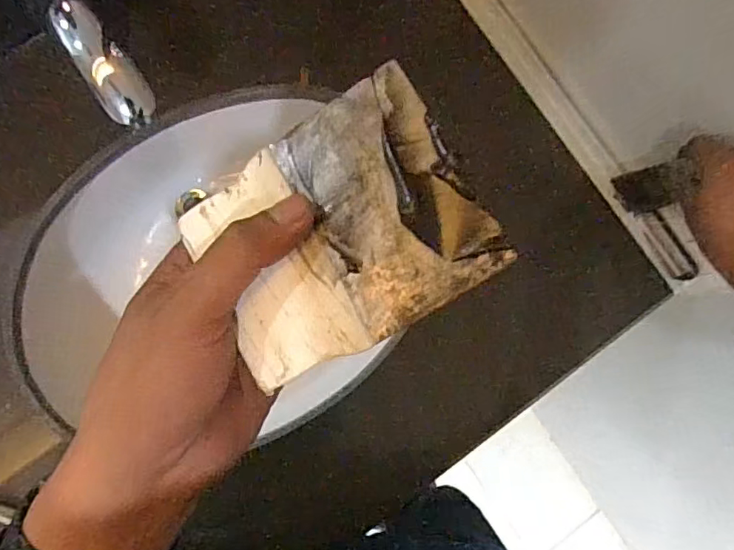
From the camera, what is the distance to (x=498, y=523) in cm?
145.1

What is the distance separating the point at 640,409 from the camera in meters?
1.497

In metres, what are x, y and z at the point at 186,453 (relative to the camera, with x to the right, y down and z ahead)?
(-0.070, 0.069, 0.206)

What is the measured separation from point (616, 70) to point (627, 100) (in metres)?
0.031

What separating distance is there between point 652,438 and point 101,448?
160.4 centimetres

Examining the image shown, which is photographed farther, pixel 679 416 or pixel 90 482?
pixel 679 416

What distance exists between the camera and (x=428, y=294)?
0.198 m

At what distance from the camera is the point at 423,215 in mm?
195

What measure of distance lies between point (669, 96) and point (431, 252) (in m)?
0.453

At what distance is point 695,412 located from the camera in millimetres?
1416

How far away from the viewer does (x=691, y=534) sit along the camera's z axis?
143.2 cm

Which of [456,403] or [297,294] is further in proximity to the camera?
[456,403]

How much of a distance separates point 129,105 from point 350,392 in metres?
0.326

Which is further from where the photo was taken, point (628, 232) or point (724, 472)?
point (724, 472)

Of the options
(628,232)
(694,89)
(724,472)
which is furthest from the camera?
(724,472)

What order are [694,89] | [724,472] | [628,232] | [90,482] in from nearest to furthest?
[90,482] → [694,89] → [628,232] → [724,472]

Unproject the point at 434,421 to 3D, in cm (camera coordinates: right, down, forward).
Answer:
(6.9, 14.9, 55.5)

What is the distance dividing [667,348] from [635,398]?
0.157 meters

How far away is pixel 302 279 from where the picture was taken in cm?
20.6

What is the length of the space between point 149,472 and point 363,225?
0.394ft

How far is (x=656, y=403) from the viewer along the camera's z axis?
1.475 m

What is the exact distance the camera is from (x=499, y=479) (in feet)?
4.743

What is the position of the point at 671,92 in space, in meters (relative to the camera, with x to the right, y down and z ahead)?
(0.289, -0.173, 0.526)
